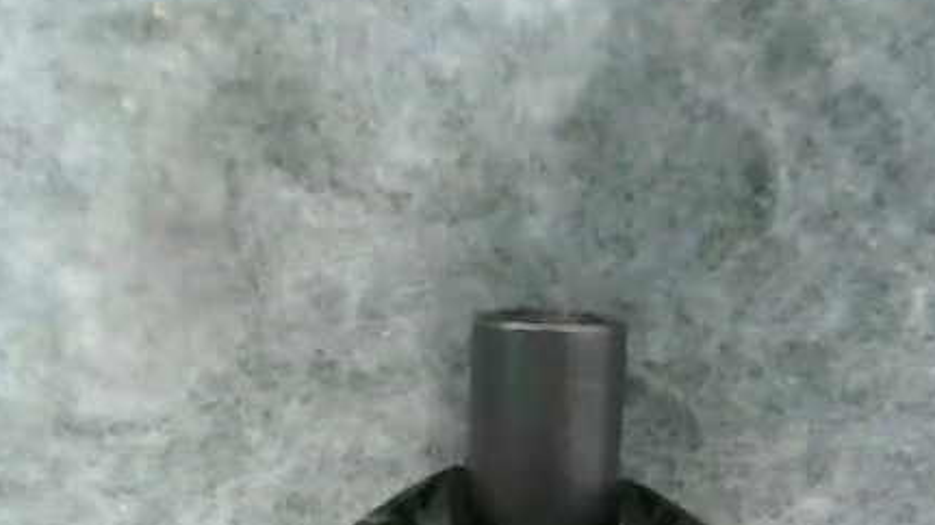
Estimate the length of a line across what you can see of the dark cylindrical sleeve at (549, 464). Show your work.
Physical size ~ 1.9 cm
Opposite edges: (467, 460), (619, 468)
Size in the image = sqrt((619 - 467)**2 + (468 - 460)**2) = 152 px
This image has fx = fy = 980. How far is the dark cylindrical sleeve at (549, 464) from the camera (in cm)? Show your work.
Distance = focal length * physical size / size in the image = 980 * 1.9 / 152 = 12.2 cm
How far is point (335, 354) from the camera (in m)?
0.13
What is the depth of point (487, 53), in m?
0.12
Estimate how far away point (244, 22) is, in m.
0.12
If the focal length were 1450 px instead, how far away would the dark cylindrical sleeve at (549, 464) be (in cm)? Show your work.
Distance = focal length * physical size / size in the image = 1450 * 1.9 / 152 = 18.1 cm
